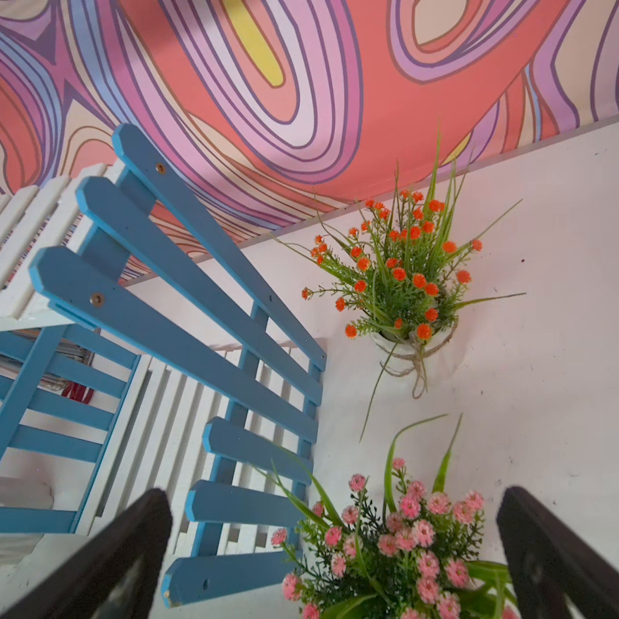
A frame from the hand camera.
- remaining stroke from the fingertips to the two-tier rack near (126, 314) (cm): 9.2
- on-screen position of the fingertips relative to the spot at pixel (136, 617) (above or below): above
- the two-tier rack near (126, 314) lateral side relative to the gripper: left
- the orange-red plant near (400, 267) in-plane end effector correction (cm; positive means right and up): (4.3, 0.1)
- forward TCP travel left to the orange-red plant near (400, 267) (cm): 17.3
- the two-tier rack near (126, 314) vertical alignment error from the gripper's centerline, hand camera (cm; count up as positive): 0.7
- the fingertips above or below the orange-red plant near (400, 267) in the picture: below
